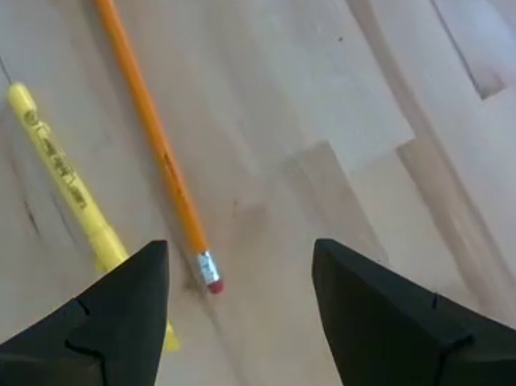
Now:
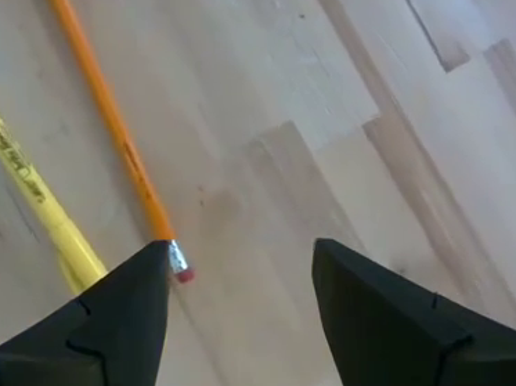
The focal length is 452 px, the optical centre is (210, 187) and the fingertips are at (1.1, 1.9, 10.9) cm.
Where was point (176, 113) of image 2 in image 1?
[216, 128]
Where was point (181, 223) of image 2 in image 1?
[214, 235]
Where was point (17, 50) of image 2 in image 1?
[67, 62]
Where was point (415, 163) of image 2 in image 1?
[448, 191]
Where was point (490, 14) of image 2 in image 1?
out of view
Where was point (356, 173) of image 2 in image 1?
[388, 196]
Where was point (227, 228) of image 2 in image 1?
[259, 242]
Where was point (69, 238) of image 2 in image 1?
[108, 245]
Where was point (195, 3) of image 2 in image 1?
[239, 23]
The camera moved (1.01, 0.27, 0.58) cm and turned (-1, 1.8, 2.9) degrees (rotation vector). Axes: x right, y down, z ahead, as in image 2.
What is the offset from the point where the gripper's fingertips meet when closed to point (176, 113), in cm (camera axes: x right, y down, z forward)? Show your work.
In image 1: (216, 128)
Lens distortion: small
Without the rotation = (216, 128) rotated by (1, -1.8, -2.9) degrees = (199, 120)
Disparity in x = 199 − 176 = 23 px
Pixels from centre = 199 − 210 = -11 px
Depth = (focal length × move right − pixels from centre × move ahead) / disparity = (452 × 1.01 − (-11) × 0.58) / 23 = (456.52 − (-6.38)) / 23 = 462.9 / 23 = 20.1 cm
Right of the camera = (x − centre x) × depth / focal length = (176 − 210) × 20.1 / 452 = -1.5 cm
Down from the camera = (y − centre y) × depth / focal length = (113 − 187) × 20.1 / 452 = -3.3 cm
From the fingertips = (right, down, depth) − fingertips = (-1.5, -3.3, 20.1) − (1.1, 1.9, 10.9) = (-2.6, -5.2, 9.2) cm
Would the fingertips close on that exact spot? no
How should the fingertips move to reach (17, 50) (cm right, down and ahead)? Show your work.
In image 1: (67, 62)
Lens distortion: small
Without the rotation = (67, 62) rotated by (1, -1.8, -2.9) degrees = (44, 60)
Disparity in x = 44 − 17 = 27 px
Pixels from centre = 44 − 210 = -166 px
Depth = (focal length × move right − pixels from centre × move ahead) / disparity = (452 × 1.01 − (-166) × 0.58) / 27 = (456.52 − (-96.28)) / 27 = 552.8 / 27 = 20.5 cm
Right of the camera ≈ -8.9 cm
Down from the camera ≈ -6.3 cm
From the fingertips = (right, down, depth) − fingertips = (-8.9, -6.3, 20.5) − (1.1, 1.9, 10.9) = (-10.0, -8.2, 9.6) cm
Would the fingertips close on that exact spot? no
